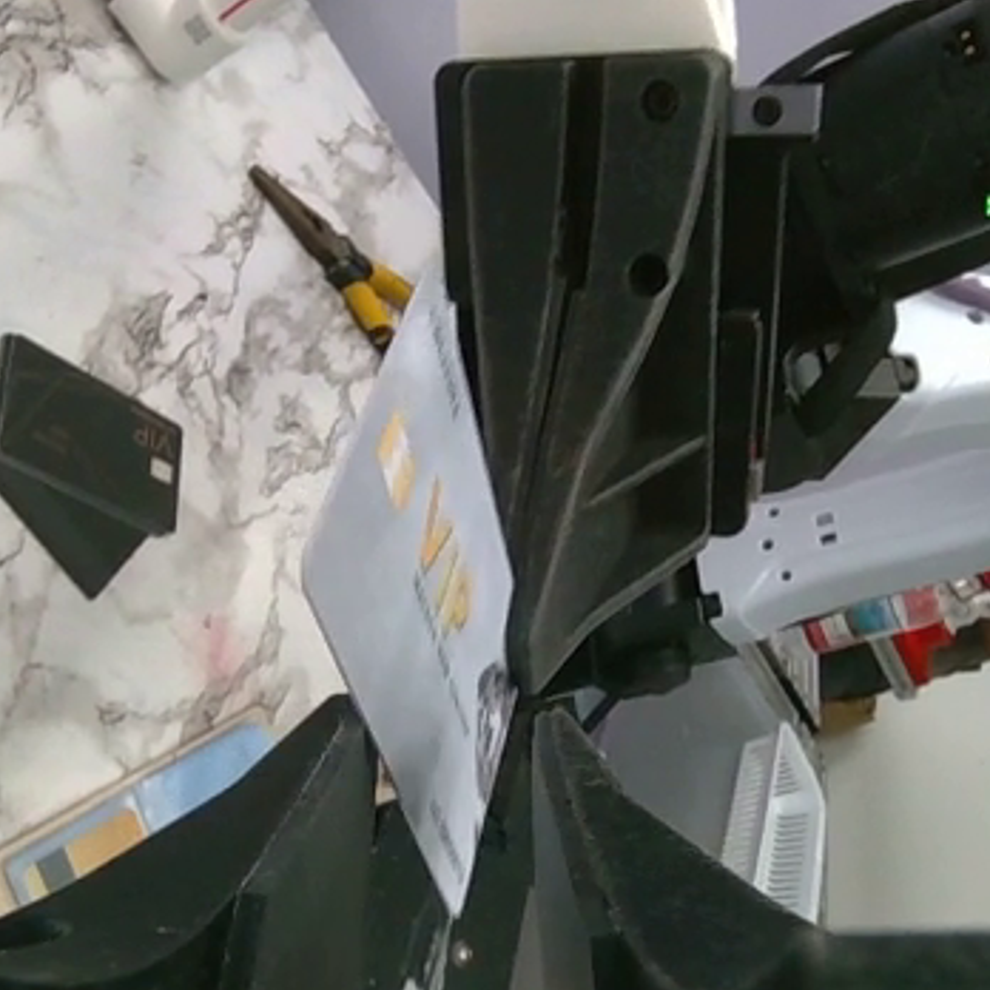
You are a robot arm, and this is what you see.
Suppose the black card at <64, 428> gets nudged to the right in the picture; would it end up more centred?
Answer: yes
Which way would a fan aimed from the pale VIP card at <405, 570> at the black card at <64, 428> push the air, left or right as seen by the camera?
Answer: left
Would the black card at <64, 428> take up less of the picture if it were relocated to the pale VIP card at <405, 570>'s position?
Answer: no
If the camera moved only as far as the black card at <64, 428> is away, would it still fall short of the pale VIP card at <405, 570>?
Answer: no
